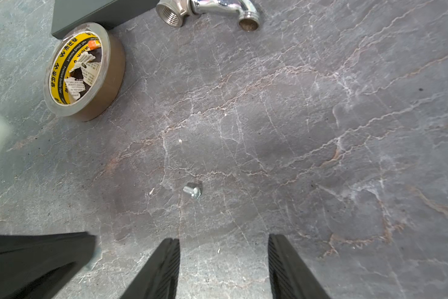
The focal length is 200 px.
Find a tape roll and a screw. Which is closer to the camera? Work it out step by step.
Tape roll: pixel (82, 109), depth ≈ 20.5 cm
Screw: pixel (194, 191), depth ≈ 16.0 cm
Depths: 16.0 < 20.5
Answer: screw
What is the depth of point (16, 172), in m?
0.25
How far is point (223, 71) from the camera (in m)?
0.18
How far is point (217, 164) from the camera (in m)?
0.16
